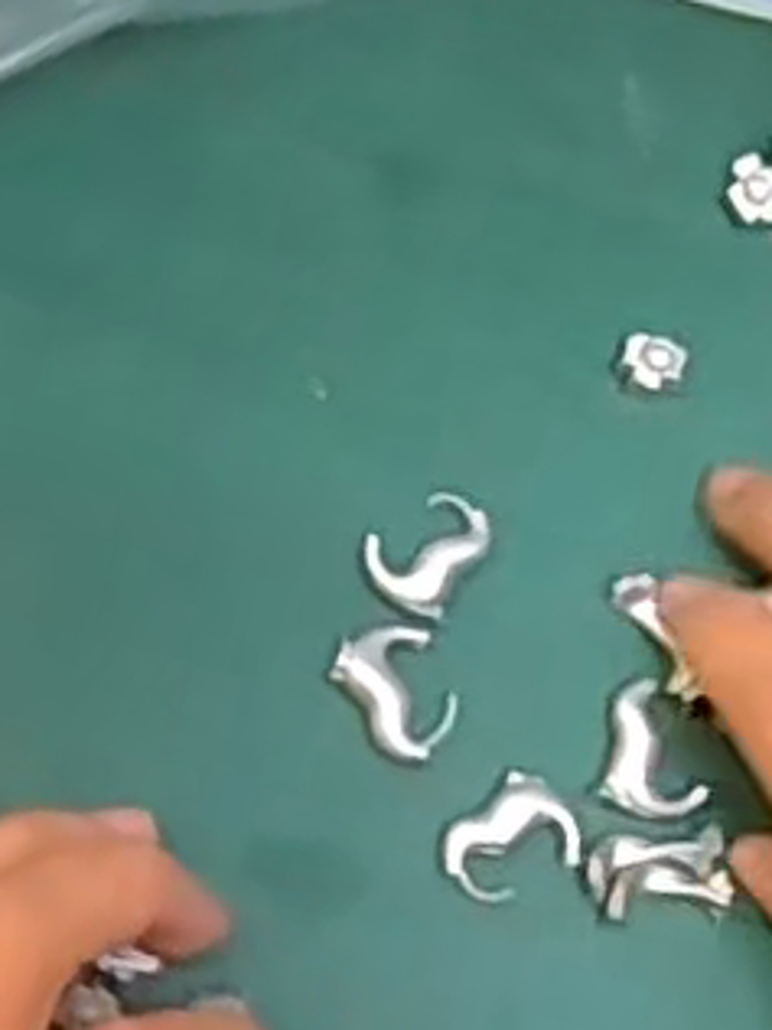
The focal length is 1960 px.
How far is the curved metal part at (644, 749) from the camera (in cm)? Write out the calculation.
Opposite edges: (652, 677), (652, 820)
Actual size ≈ 2.1 cm
Apparent size = 820 − 677 = 143 px
Distance = focal length × actual size / apparent size = 1960 × 2.1 / 143 = 28.8 cm
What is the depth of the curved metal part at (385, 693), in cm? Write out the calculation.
Opposite edges: (370, 629), (424, 762)
Actual size ≈ 2.1 cm
Apparent size = √((424 − 370)² + (762 − 629)²) = 144 px
Distance = focal length × actual size / apparent size = 1960 × 2.1 / 144 = 28.6 cm
